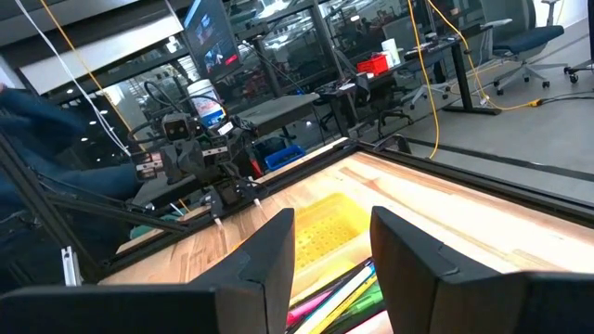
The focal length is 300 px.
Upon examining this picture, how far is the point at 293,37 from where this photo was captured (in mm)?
3713

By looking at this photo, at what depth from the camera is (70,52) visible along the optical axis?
10.312 feet

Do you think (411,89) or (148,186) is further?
(411,89)

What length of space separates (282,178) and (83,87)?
138.20 inches

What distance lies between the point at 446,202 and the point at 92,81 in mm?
3940

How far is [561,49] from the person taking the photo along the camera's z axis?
11.991 ft

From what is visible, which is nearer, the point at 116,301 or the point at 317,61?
the point at 116,301

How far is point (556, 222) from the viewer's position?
350 millimetres

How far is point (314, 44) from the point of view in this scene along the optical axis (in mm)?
3767

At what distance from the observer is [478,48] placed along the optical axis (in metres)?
3.60

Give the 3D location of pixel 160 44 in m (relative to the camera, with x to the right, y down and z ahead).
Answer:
(-1.645, -1.422, 3.440)

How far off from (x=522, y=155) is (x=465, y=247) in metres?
2.20

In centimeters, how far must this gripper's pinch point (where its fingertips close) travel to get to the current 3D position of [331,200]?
42.9

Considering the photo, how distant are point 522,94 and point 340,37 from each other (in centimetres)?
210.8

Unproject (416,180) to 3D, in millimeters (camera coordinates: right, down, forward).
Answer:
(217, 24, 570)

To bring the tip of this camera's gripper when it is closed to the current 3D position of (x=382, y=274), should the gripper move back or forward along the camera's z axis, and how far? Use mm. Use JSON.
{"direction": "back", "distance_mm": 20}

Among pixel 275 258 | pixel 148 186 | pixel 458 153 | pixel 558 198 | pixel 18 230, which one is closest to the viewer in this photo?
pixel 275 258

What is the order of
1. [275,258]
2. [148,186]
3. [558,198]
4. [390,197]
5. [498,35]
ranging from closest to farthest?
[275,258], [558,198], [390,197], [148,186], [498,35]

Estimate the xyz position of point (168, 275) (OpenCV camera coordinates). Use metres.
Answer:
(-0.270, 0.216, 0.600)

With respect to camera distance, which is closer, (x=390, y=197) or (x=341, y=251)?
(x=341, y=251)

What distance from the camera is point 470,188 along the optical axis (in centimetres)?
47.7

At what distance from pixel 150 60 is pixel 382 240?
4.00 meters

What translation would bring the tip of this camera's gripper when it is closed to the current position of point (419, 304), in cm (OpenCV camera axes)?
(1.6, 1.2, -4.2)

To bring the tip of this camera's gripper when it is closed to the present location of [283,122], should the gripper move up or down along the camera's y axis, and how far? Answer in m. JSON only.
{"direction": "up", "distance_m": 0.189}

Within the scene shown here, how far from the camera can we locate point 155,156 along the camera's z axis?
22.73 inches

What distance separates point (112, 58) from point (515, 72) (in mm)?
4551

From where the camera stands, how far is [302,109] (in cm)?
115.1
